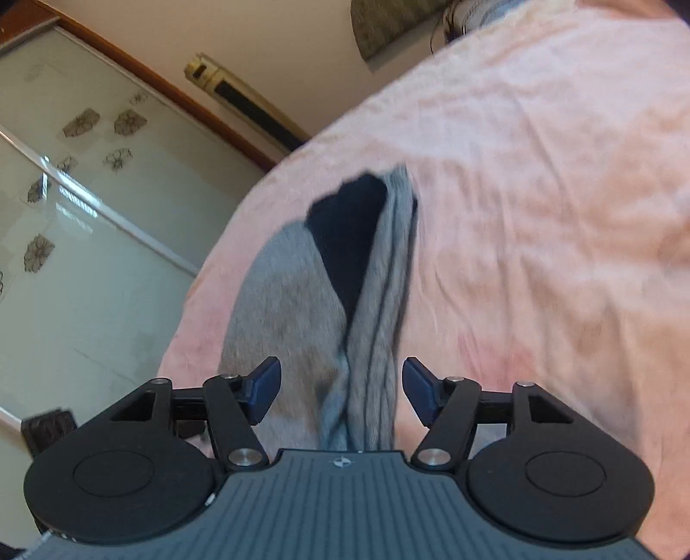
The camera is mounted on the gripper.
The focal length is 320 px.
The actual distance between the surface at <80, 182> and the surface at <478, 79> is close to 1242 millimeters.
Out of the surface at <522, 426> and the surface at <580, 496>, the one further from the camera is the surface at <522, 426>.
Along the camera's viewing axis, the surface at <80, 182> is 831 millimeters out.
The range from the camera to the surface at <133, 228> is 927 millimeters.
The distance between the camera and the surface at <456, 462> comes out to 56 millimeters.
The surface at <203, 116> appears at a camera distance of 1326 millimeters.
By my estimate, the surface at <478, 79> is 304 millimeters from the camera.
A string stretched from the surface at <580, 496> to the surface at <522, 426> would measure 25 millimeters.
